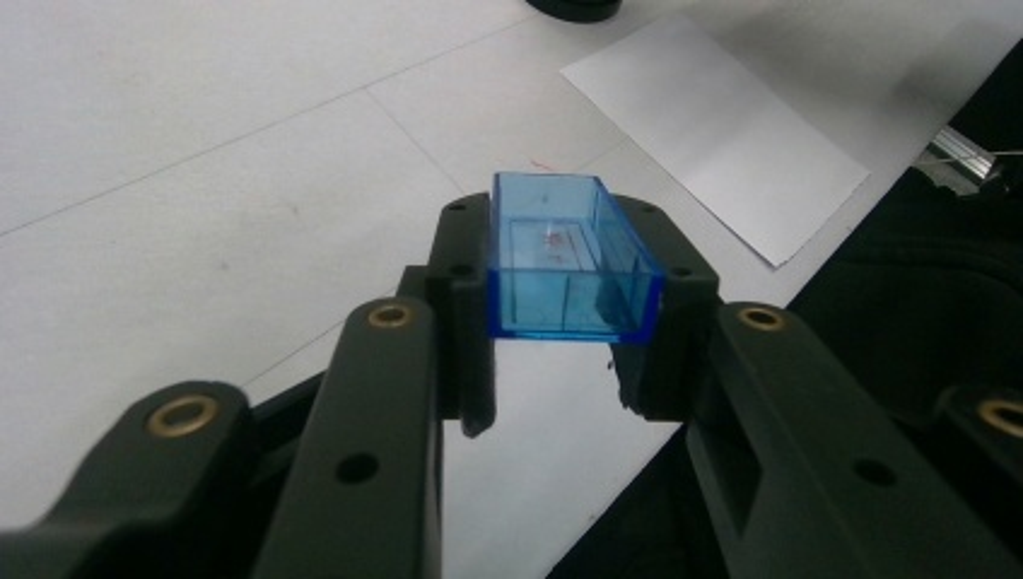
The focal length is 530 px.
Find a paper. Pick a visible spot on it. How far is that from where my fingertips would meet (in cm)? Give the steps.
Where the fingertips would meet: pixel (534, 267), depth ≈ 10.8 cm
Paper: pixel (766, 172), depth ≈ 27.0 cm
Ahead = object depth - fingertip depth = 27.0 - 10.8 = 16.2 cm
Right of the fingertips ≈ 12.7 cm
Down from the fingertips ≈ -5.6 cm
Straight-line distance = √(ahead² + right² + down²) = √(16.2² + 12.7² + (-5.6)²) = 21.3 cm
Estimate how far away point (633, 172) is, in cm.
25.1
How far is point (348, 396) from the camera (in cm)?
6.4
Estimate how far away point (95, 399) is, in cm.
15.8
